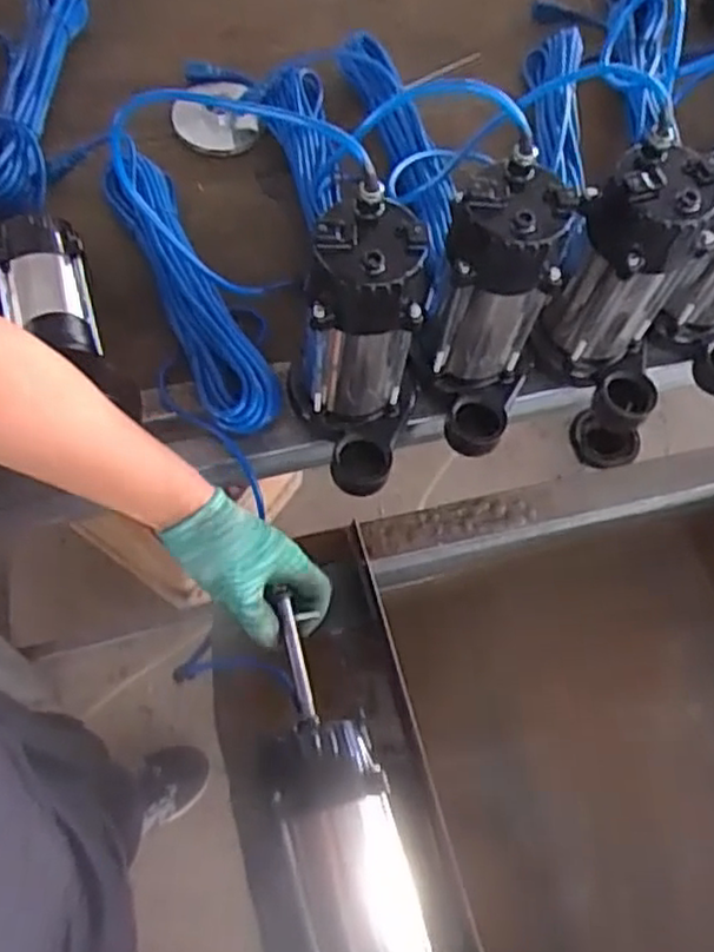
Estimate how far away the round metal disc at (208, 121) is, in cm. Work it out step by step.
Opposite edges: (170, 119), (258, 119)
Actual span ≈ 10.5 cm
Span in the image = 258 − 170 = 88 px
Focal length ≈ 810 px
Distance = focal length × actual span ÷ span in the image = 810 × 10.5 ÷ 88 = 96.6 cm
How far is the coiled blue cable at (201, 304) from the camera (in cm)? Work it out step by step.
Opposite edges: (116, 144), (259, 431)
Actual span ≈ 32.9 cm
Span in the image = √((259 − 116)² + (431 − 144)²) = 321 px
Distance = focal length × actual span ÷ span in the image = 810 × 32.9 ÷ 321 = 83.0 cm
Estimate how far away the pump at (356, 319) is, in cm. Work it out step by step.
Opposite edges: (384, 194), (335, 484)
Actual span ≈ 25.1 cm
Span in the image = √((384 − 335)² + (484 − 194)²) = 294 px
Distance = focal length × actual span ÷ span in the image = 810 × 25.1 ÷ 294 = 69.2 cm
